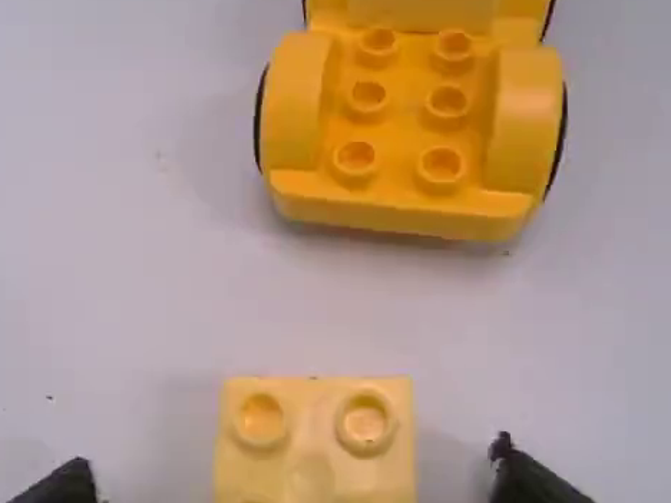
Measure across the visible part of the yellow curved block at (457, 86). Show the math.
Physical size ≈ 5.5 cm
Endpoints: (265, 86), (562, 86)
Size in the image = 562 − 265 = 297 px
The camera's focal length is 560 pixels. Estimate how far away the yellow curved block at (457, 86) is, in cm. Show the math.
Distance from the camera = focal length × physical size ÷ size in the image = 560 × 5.5 ÷ 297 = 10.4 cm
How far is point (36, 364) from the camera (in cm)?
12.2
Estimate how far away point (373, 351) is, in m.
0.115
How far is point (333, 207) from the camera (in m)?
0.111
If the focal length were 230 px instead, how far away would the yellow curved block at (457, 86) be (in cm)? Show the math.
Distance from the camera = focal length × physical size ÷ size in the image = 230 × 5.5 ÷ 297 = 4.3 cm
